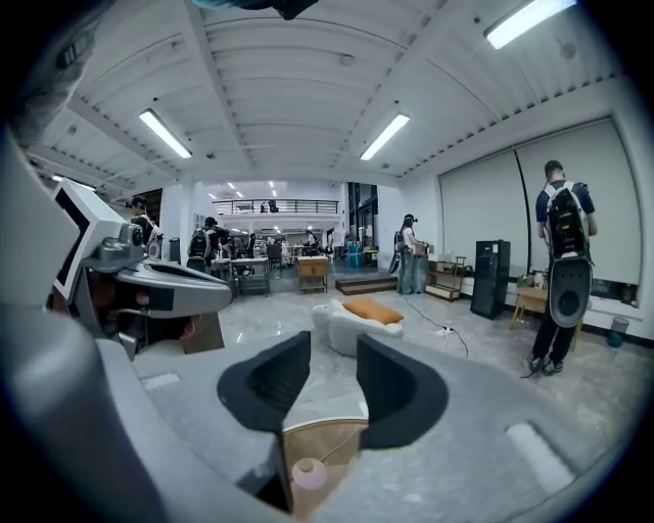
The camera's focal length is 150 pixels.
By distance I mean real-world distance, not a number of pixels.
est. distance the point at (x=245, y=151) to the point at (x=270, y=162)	0.7 m.
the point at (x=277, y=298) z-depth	3.0 m.
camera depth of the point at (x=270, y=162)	3.0 m.
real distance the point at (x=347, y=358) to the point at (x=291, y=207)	5.7 m.
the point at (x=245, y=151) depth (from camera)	2.3 m.
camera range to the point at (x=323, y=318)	1.3 m.
